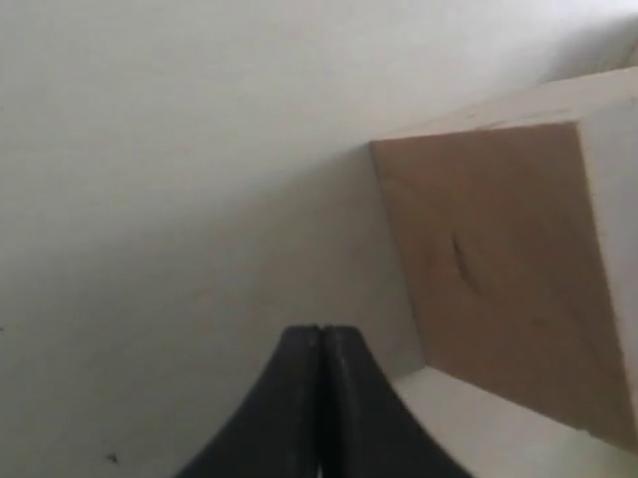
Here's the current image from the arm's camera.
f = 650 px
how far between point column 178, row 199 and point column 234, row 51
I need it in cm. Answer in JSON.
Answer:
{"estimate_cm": 4.4}
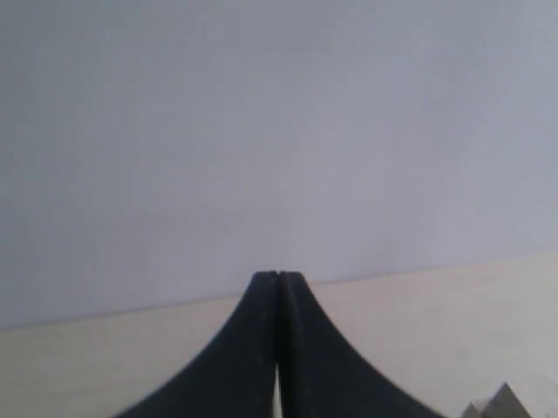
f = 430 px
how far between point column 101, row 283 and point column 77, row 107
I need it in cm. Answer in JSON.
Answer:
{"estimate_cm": 23.3}
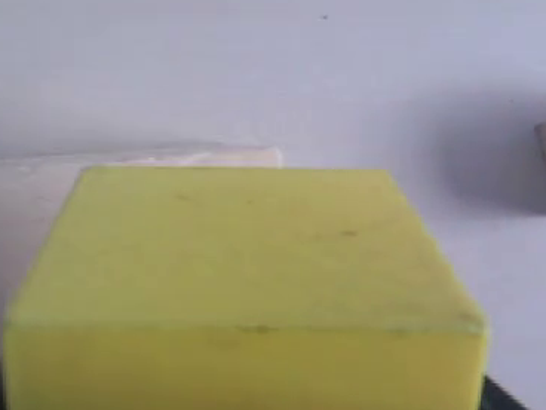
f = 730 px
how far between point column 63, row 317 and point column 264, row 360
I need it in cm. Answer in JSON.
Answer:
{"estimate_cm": 2.3}
